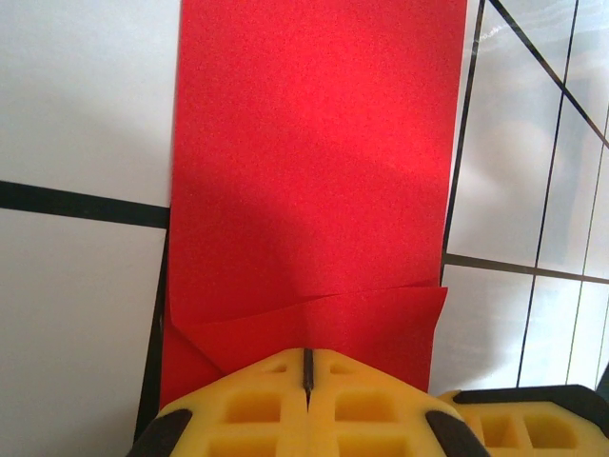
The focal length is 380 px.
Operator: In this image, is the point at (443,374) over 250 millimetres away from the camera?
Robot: no
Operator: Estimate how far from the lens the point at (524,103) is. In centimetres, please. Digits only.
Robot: 17.1
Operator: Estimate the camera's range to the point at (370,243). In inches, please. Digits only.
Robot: 4.3
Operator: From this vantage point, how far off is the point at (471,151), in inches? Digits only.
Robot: 5.6
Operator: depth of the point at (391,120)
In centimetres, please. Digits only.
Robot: 11.0
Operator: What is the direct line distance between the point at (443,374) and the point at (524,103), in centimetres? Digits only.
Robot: 12.6
